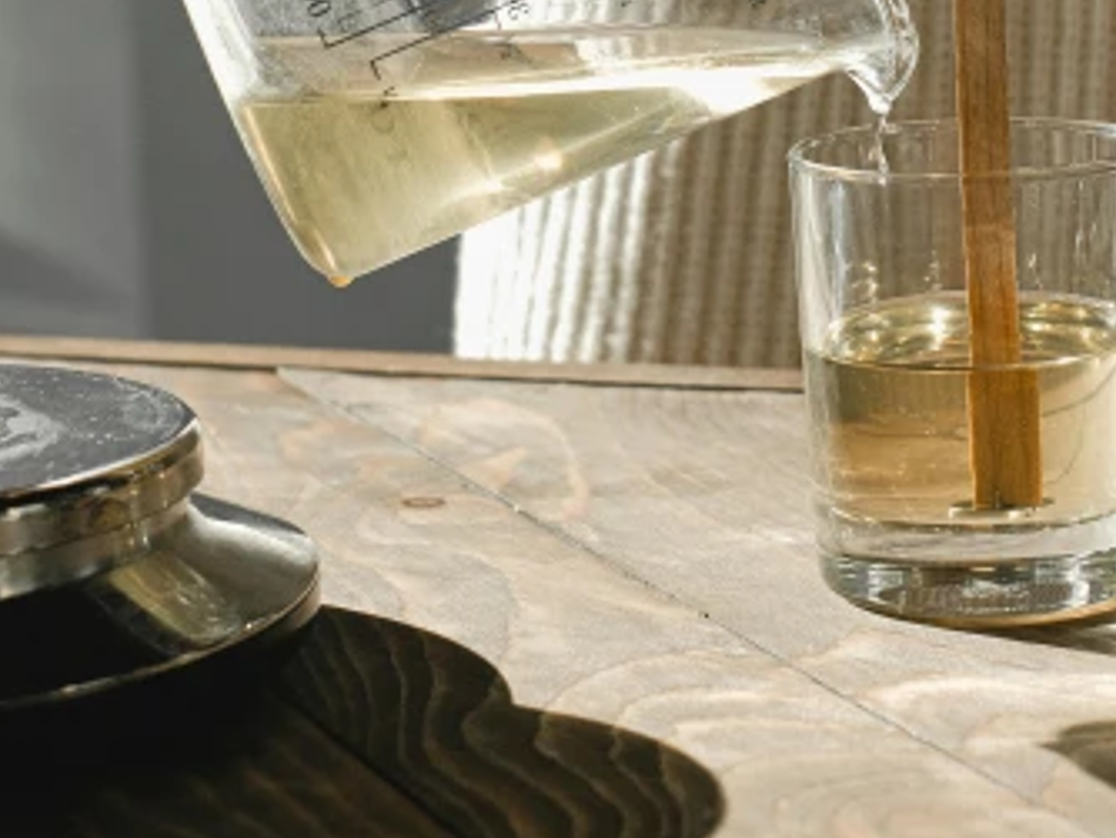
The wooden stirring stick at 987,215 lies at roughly 787 mm from the camera.
